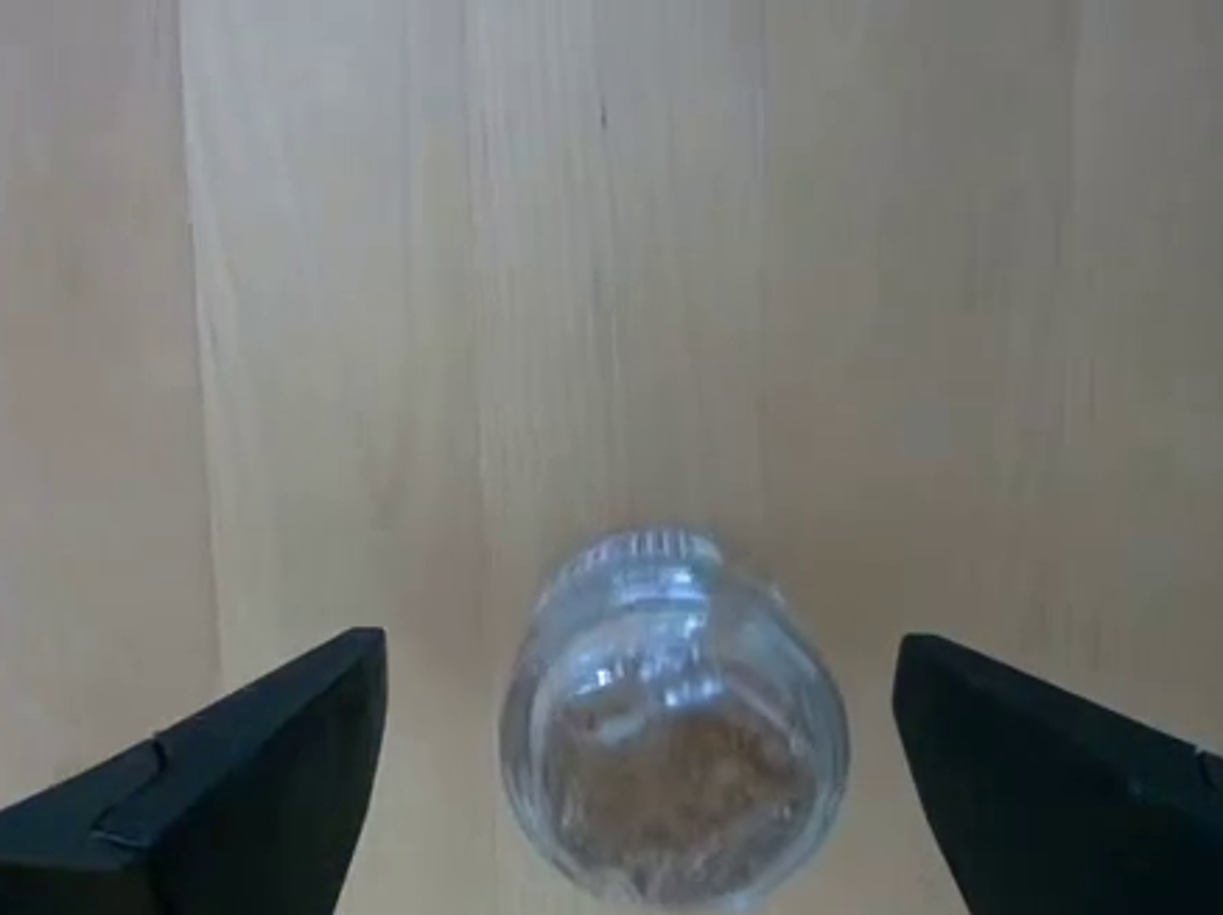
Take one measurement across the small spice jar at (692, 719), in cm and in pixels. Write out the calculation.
Actual span: about 3.7 cm
Edge pixels: (502, 719), (843, 719)
Span in pixels = 843 - 502 = 341 px
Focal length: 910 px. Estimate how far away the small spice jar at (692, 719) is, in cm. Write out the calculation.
Distance from the camera = focal length * actual span / span in pixels = 910 * 3.7 / 341 = 9.9 cm
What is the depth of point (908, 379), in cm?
14.3
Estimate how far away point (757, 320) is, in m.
0.144
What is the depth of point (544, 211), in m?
0.144
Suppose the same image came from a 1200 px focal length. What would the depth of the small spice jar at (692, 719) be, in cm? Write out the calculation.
Distance from the camera = focal length * actual span / span in pixels = 1200 * 3.7 / 341 = 13.0 cm
